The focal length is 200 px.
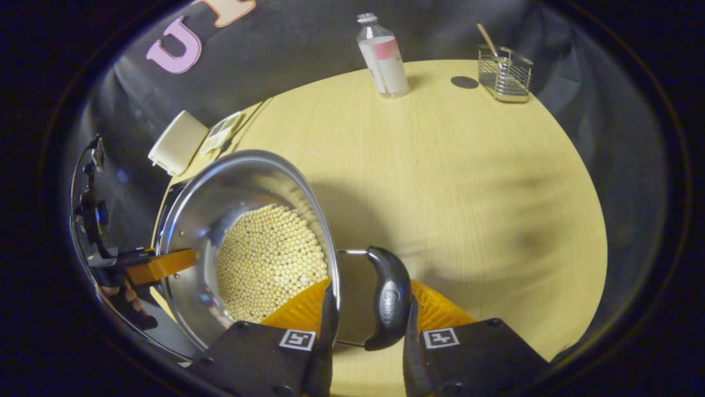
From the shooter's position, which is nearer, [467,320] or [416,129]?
[467,320]

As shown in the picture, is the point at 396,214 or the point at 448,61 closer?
the point at 396,214

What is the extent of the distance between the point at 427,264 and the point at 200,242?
1.022ft

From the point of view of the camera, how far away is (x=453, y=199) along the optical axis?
0.21 m

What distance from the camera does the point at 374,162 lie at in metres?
0.28

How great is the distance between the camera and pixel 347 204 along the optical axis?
10.23 inches

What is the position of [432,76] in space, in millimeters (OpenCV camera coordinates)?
(167, -301, 331)

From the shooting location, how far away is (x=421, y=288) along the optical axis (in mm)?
115

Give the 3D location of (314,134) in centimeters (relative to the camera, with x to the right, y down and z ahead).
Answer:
(-7.3, -13.6, 35.3)

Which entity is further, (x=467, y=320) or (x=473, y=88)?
(x=473, y=88)

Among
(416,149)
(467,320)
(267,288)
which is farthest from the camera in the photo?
(416,149)

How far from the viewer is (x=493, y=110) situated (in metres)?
0.25

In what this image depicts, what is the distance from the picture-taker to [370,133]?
0.31 m

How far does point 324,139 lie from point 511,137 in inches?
12.25

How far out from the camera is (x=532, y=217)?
0.17 metres

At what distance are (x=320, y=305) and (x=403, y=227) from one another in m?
0.15

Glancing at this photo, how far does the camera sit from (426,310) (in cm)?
8.9

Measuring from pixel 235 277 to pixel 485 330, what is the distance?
281 mm

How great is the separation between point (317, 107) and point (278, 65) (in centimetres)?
22.6

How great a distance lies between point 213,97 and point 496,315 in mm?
870

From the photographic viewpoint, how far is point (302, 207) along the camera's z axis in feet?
0.68

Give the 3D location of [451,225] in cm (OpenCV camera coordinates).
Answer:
(11.0, 3.5, 20.2)

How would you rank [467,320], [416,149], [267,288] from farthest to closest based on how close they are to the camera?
[416,149], [267,288], [467,320]
